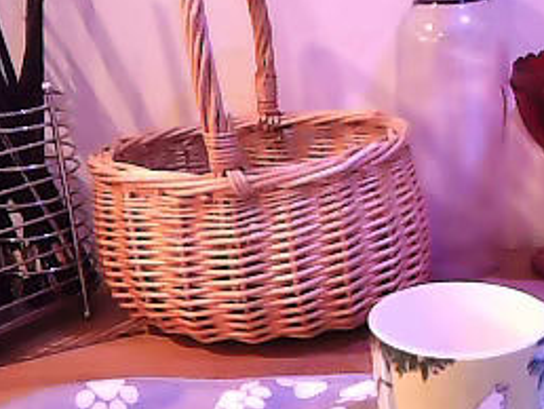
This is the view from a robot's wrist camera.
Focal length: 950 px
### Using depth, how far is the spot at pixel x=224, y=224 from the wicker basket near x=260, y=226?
2.1 centimetres.

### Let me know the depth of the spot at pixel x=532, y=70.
62.2 centimetres.

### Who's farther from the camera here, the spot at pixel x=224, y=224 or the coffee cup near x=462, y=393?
The spot at pixel x=224, y=224.

